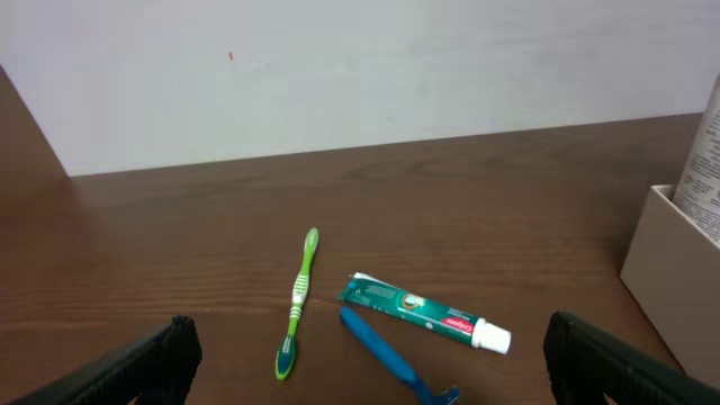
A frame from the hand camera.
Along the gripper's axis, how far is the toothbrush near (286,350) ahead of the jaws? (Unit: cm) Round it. ~13 centimetres
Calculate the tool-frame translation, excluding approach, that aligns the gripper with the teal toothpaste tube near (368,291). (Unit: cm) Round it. Right: 1 centimetre, down: 14 centimetres
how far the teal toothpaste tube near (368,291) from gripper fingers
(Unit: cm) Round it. ~22 centimetres
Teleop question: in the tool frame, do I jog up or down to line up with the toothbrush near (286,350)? Down
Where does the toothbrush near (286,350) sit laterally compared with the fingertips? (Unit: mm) Left: 57 millimetres
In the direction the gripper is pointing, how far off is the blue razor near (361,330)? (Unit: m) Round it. ~0.14 metres
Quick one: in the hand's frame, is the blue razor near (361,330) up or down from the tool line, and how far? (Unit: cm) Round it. Down: 14 centimetres
